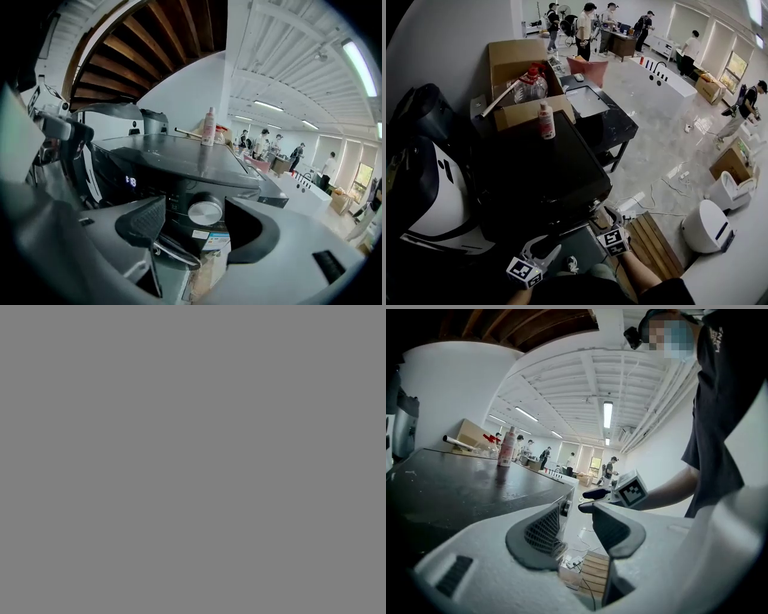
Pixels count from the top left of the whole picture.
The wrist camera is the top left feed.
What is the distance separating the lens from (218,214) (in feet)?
0.466

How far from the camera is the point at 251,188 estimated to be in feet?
0.481

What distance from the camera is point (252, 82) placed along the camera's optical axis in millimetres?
1939

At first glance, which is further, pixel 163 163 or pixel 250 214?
pixel 163 163

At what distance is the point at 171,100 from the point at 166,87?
0.270m

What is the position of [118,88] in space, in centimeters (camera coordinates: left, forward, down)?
(121.6, 104.2, -105.5)

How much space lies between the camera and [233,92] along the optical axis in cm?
292.2

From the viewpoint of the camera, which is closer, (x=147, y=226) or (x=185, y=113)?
(x=147, y=226)

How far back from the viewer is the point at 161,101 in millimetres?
1533

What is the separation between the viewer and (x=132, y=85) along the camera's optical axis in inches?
49.05

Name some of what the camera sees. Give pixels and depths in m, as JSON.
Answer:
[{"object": "small lit display", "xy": [130, 181], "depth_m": 0.188}]

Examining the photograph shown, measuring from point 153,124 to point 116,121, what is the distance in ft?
2.137

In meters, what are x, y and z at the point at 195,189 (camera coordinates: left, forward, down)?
(-0.005, 0.158, 0.067)

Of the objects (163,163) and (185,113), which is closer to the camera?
(163,163)

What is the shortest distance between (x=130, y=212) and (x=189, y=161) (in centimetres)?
17.7

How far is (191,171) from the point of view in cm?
17.9

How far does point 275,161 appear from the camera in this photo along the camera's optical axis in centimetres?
306.1

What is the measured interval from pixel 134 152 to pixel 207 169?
20.0cm
